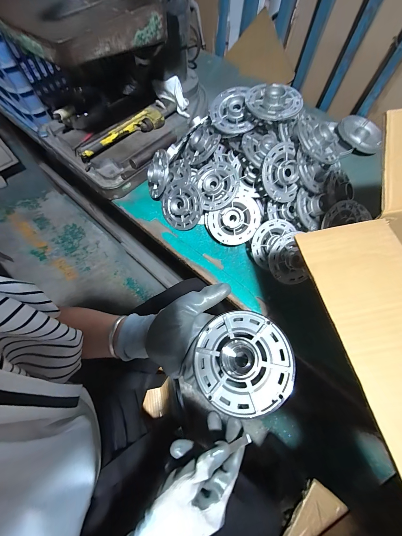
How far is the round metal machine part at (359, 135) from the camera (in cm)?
67.9
